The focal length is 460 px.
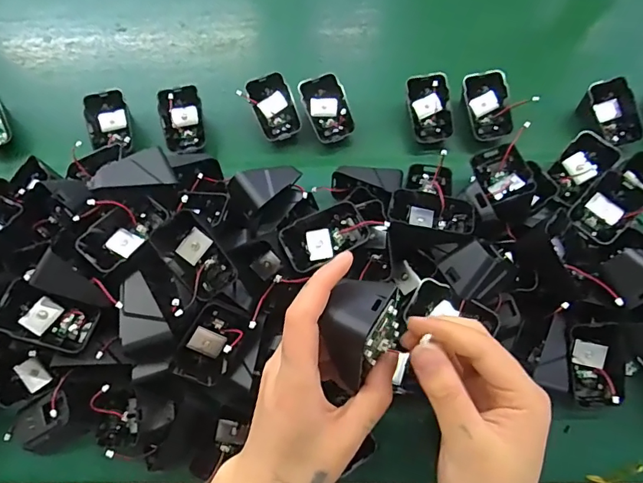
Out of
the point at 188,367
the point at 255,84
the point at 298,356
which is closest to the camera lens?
the point at 298,356

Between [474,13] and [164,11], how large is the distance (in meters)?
0.47

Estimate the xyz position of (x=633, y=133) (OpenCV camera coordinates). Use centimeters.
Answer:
(31.9, -11.0, 46.7)

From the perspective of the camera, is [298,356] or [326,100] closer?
[298,356]

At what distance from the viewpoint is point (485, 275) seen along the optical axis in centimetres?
36.1

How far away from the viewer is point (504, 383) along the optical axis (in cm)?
24.5

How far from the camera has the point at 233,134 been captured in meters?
0.51

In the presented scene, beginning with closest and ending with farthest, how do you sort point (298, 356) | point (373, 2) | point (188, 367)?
point (298, 356) → point (188, 367) → point (373, 2)

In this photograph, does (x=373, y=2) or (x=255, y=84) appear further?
(x=373, y=2)

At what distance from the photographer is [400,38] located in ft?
2.45

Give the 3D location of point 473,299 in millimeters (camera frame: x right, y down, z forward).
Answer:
(123, 47, 371)

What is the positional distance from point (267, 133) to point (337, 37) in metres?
0.36

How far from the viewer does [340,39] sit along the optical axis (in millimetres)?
755

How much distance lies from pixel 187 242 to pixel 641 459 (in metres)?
0.42

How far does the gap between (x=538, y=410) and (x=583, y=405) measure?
174mm

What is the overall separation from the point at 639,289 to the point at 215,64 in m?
0.48

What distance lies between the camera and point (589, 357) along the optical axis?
390 millimetres

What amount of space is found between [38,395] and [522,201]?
45.8 centimetres

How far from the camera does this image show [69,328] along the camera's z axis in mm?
383

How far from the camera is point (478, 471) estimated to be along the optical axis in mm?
237

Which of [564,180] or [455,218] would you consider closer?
[455,218]

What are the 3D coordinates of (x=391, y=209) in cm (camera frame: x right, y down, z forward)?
(5.9, -2.7, 38.4)

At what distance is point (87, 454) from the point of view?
0.39 meters
